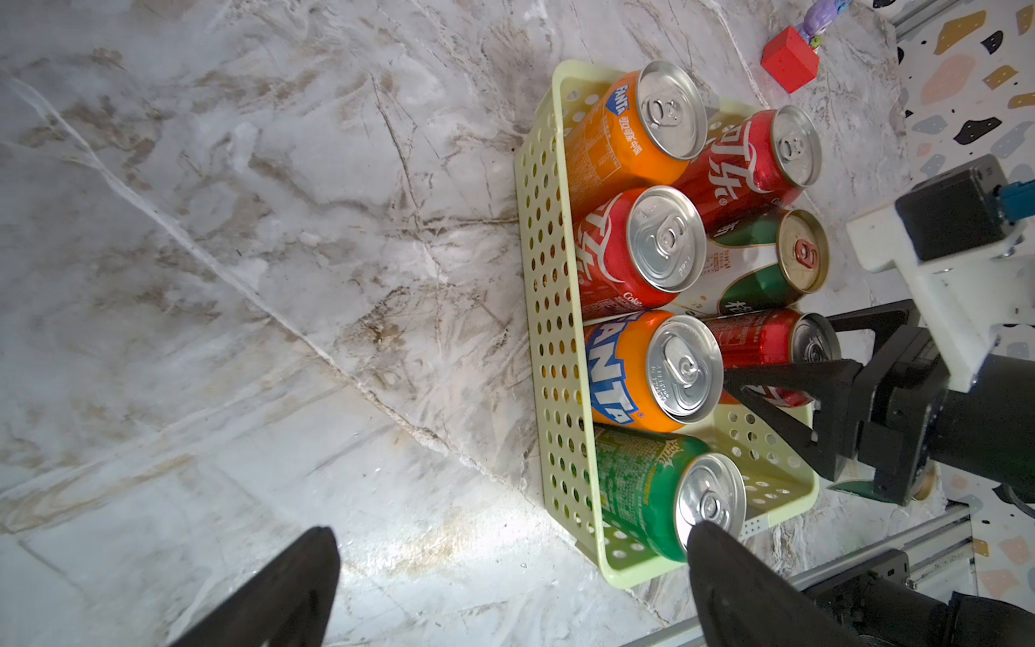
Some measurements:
How far from the dark green can at (670, 483) is the basket at (781, 481) in centimeters?
18.3
Find the depth of the basket. (Unit: centimeters)
29.9
Need depth of the small red block from the camera. (Unit: centimeters)
41.7
Determine the length of the small red block. (Unit: centimeters)
6.4
